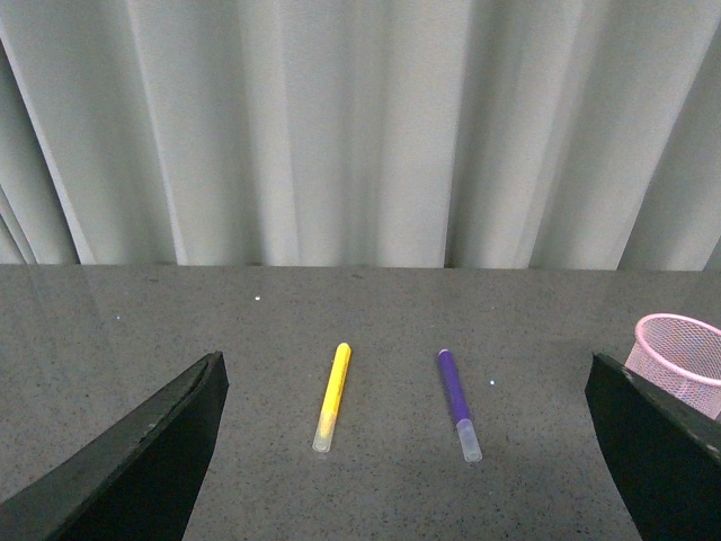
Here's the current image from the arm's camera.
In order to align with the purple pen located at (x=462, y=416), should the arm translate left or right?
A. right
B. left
A.
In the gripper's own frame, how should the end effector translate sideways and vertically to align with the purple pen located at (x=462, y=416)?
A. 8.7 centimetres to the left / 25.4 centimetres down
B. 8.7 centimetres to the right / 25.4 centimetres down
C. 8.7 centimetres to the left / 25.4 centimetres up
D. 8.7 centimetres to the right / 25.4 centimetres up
B.
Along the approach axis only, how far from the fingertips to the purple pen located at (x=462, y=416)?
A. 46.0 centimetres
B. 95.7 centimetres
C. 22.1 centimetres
C.
